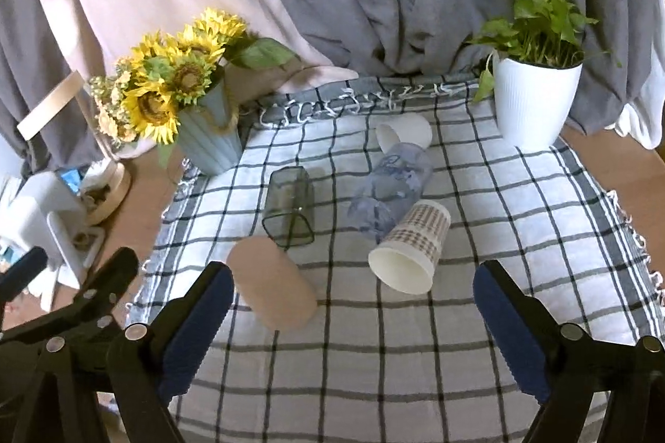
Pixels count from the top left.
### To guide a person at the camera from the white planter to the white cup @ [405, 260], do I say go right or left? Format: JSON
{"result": "left"}

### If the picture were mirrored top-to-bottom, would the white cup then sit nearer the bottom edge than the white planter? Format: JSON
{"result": "no"}

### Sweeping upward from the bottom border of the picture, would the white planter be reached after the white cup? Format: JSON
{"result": "yes"}

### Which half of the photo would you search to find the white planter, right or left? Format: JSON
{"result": "right"}

